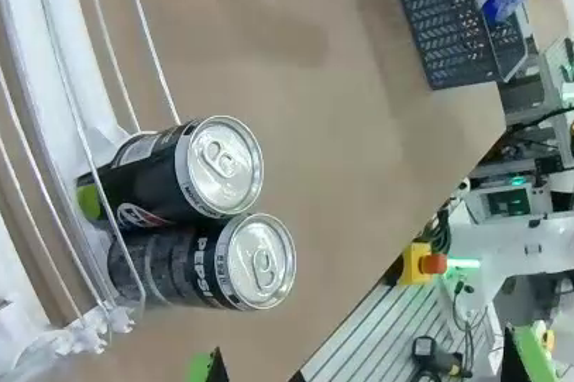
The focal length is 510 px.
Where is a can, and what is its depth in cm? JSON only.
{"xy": [191, 172], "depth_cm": 25.4}
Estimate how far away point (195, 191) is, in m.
0.255
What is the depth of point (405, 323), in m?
0.944
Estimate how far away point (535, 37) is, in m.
2.230
